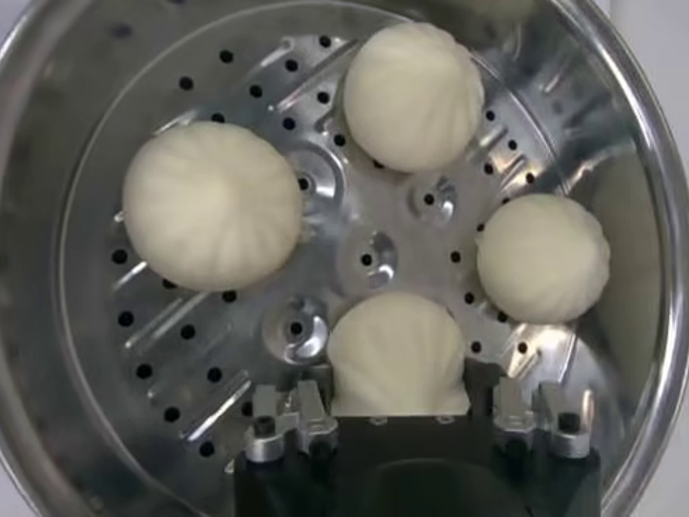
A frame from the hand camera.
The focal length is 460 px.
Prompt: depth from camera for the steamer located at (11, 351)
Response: About 154 mm from the camera.

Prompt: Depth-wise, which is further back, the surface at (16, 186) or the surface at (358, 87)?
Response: The surface at (358, 87) is farther.

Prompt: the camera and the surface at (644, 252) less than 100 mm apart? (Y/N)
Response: N

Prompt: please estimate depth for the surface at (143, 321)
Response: 216 mm from the camera.

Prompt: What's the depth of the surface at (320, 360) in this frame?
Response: Depth: 239 mm.

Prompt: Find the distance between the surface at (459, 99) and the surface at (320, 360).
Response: Around 146 mm.

